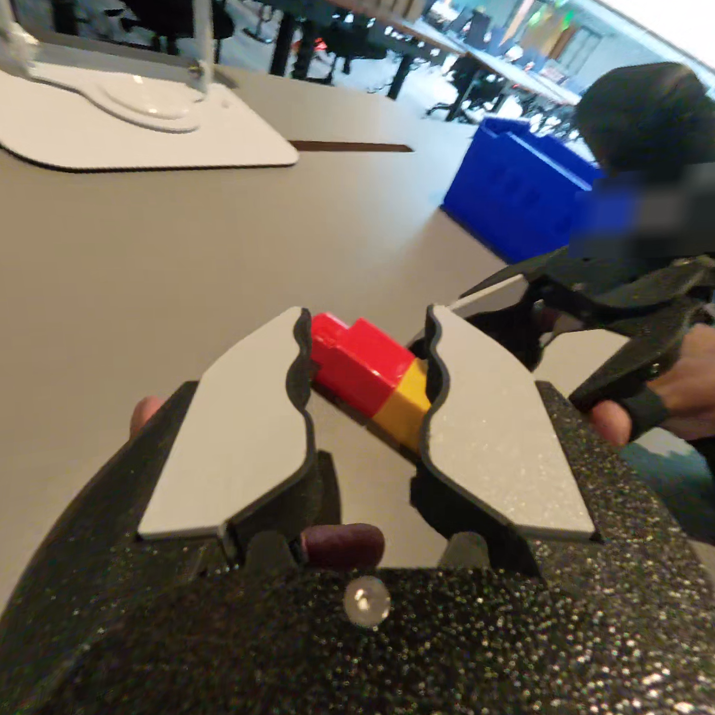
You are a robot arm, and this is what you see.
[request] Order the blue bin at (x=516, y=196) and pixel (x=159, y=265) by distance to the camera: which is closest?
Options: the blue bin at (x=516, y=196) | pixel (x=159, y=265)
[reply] pixel (x=159, y=265)
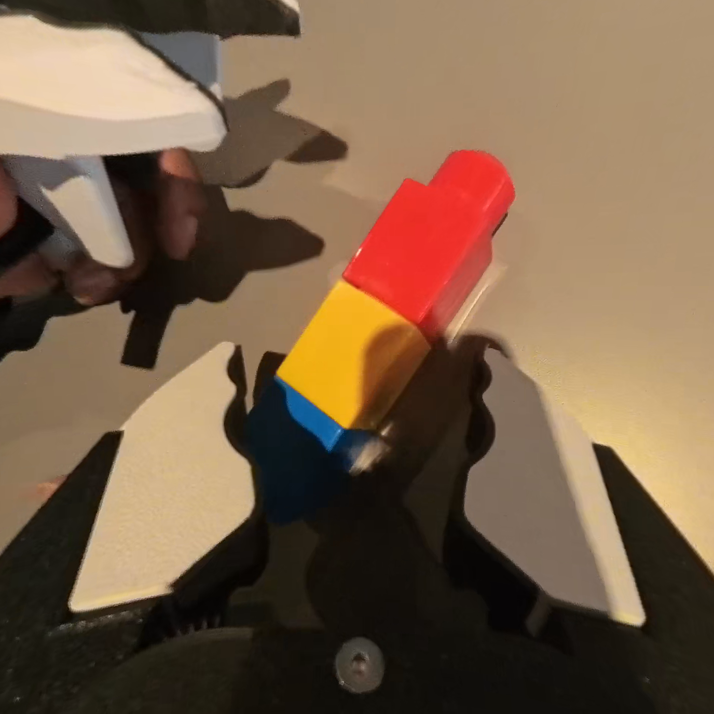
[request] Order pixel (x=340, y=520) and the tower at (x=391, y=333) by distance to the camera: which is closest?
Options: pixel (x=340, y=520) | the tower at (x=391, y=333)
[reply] the tower at (x=391, y=333)
